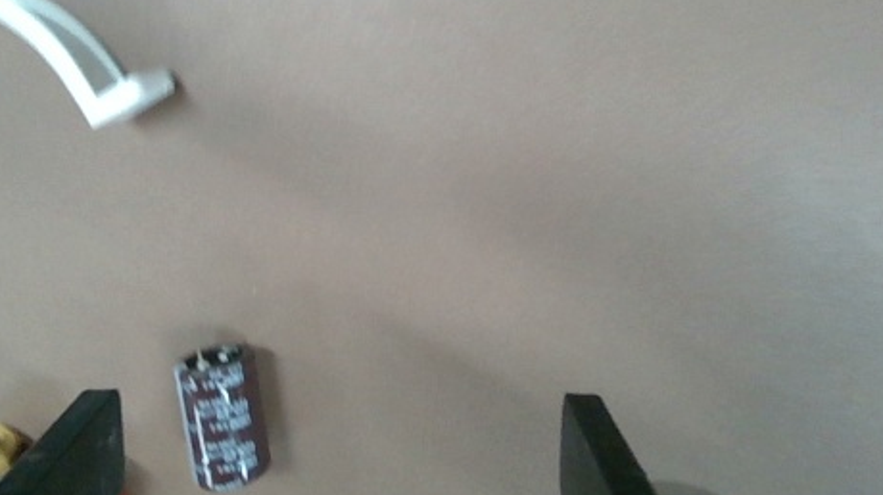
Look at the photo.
Where in the image can you see the capacitor? -> <221, 419>
